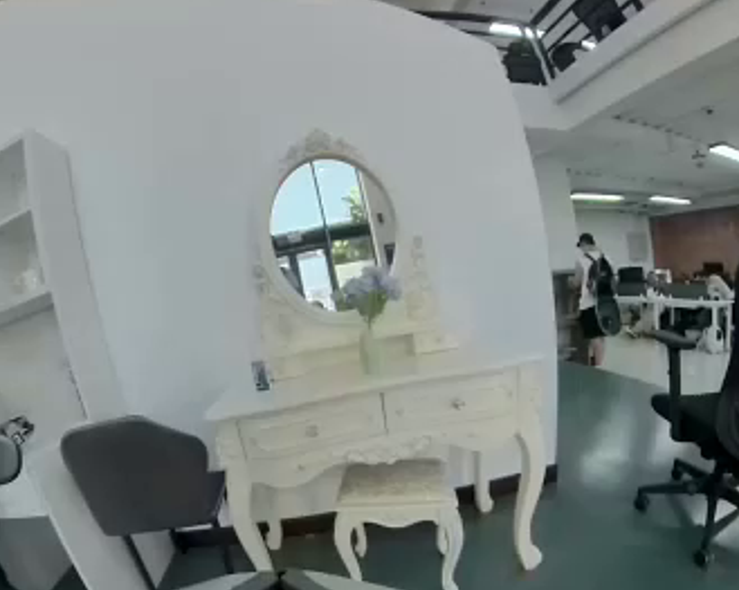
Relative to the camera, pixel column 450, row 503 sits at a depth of 85 cm.
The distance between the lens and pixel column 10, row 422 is 90 cm.
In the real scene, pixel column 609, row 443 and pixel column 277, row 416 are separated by 198 cm, point to point.
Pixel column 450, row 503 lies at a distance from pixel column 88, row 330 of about 140 cm.
